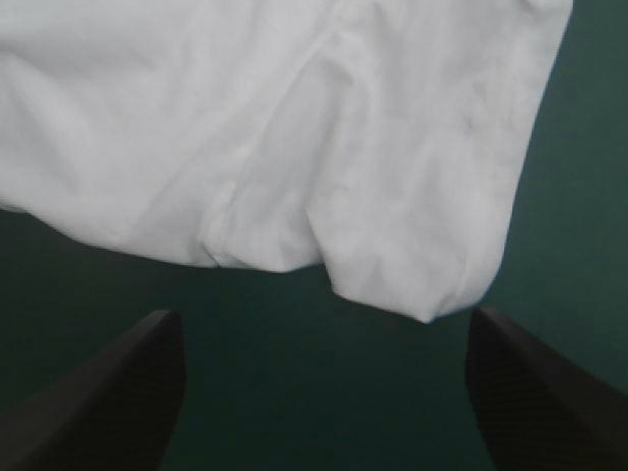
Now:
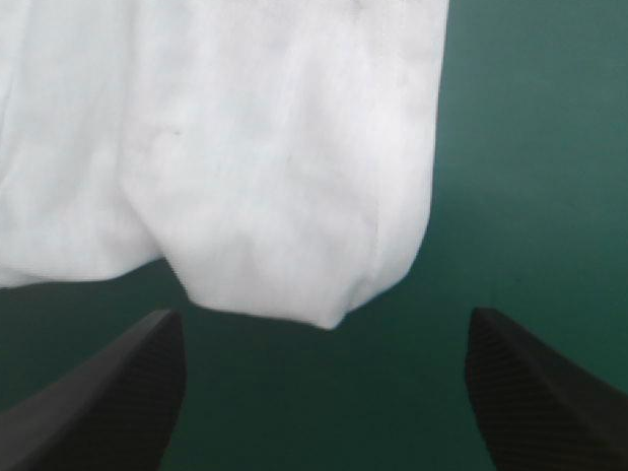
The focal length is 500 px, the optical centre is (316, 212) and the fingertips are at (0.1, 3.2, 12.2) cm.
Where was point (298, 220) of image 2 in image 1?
[412, 252]
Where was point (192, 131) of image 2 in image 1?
[354, 189]
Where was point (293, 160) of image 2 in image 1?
[414, 215]
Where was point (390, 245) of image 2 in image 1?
[472, 276]
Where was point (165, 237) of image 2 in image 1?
[328, 250]
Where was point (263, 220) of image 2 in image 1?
[389, 249]
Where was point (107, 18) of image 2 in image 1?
[316, 119]
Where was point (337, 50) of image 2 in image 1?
[452, 152]
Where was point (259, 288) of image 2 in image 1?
[381, 290]
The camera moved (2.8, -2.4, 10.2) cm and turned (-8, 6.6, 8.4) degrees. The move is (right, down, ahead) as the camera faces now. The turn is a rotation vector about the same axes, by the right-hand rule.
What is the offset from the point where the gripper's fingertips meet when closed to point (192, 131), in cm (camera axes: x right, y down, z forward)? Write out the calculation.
Match in image 1: (354, 189)
Lens distortion: small
Corrected for the turn = (354, 189) rotated by (8, -6.6, -8.4) degrees = (288, 117)
Shift in x = 288 - 192 = 96 px
Pixels from centre = 288 - 316 = -28 px
Depth = (focal length · move right - pixels from centre · move ahead) / shift = (500 · 2.8 - (-28) · 10.2) / 96 = (1400 - (-285.6)) / 96 = 1685.6 / 96 = 17.6 cm
Right of the camera = (x - centre x) · depth / focal length = (192 - 316) · 17.6 / 500 = -4.4 cm
Down from the camera = (y - centre y) · depth / focal length = (131 - 212) · 17.6 / 500 = -2.9 cm
Offset = (right, down, depth) - fingertips = (-4.4, -2.9, 17.6) - (0.1, 3.2, 12.2) = (-4.5, -6.1, 5.4) cm
Between the fingers? no
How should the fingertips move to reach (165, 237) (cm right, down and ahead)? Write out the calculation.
Match in image 1: (328, 250)
Lens distortion: small
Corrected for the turn = (328, 250) rotated by (8, -6.6, -8.4) degrees = (271, 182)
Shift in x = 271 - 165 = 106 px
Pixels from centre = 271 - 316 = -45 px
Depth = (focal length · move right - pixels from centre · move ahead) / shift = (500 · 2.8 - (-45) · 10.2) / 106 = (1400 - (-459)) / 106 = 1859 / 106 = 17.5 cm
Right of the camera = (x - centre x) · depth / focal length = (165 - 316) · 17.5 / 500 = -5.3 cm
Down from the camera = (y - centre y) · depth / focal length = (237 - 212) · 17.5 / 500 = 0.9 cm
Offset = (right, down, depth) - fingertips = (-5.3, 0.9, 17.5) - (0.1, 3.2, 12.2) = (-5.4, -2.3, 5.3) cm
Between the fingers? no
